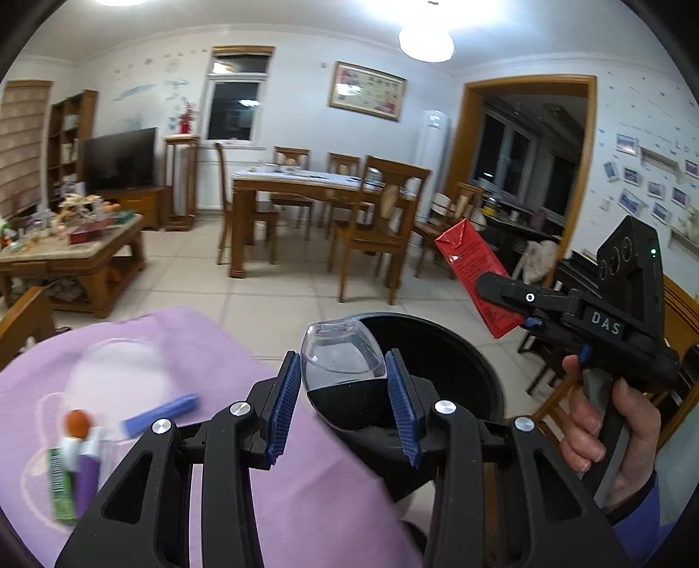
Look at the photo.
Find the depth of the point at <333, 196>.
Answer:
~1.92m
How far apart are the point at <274, 136> and the point at <523, 103> in real space, point to point?
Answer:
~3.95m
Tell me how far into the scene the point at <467, 91> sits, measured from the camera.
Answer:
~2.94m
what depth is the point at <274, 136> at
Answer:
~3.14m
Determine whether the point at <523, 103> is located at a distance greater than 6m from the camera. (Y/N)
Answer:
N
How far does the point at <135, 326> lie from the point of view of this shot?
Answer:
~0.32m
